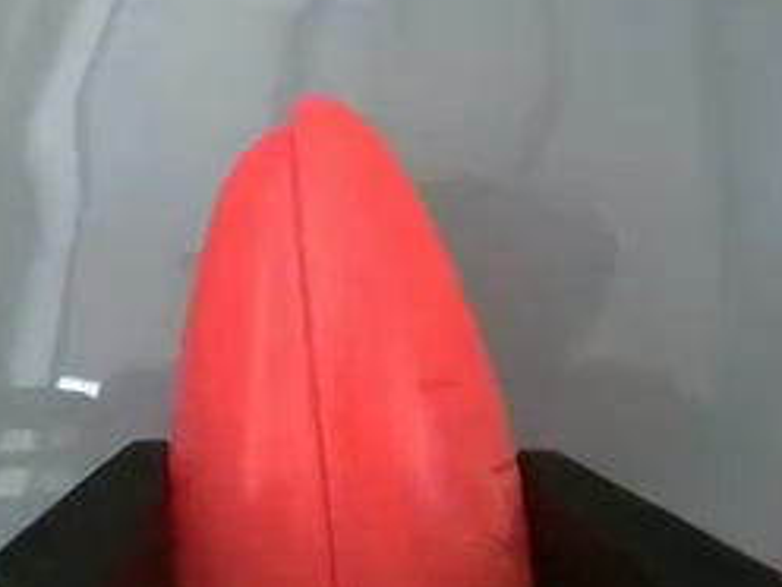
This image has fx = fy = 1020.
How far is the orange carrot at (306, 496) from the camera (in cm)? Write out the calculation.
Real span ~ 3.2 cm
Endpoints: (173, 506), (519, 481)
Span in the image = sqrt((519 - 173)**2 + (506 - 481)**2) = 347 px
Depth = focal length * real span / span in the image = 1020 * 3.2 / 347 = 9.4 cm
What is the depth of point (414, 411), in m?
0.090
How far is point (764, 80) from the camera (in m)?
0.122
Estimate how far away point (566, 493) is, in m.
0.095
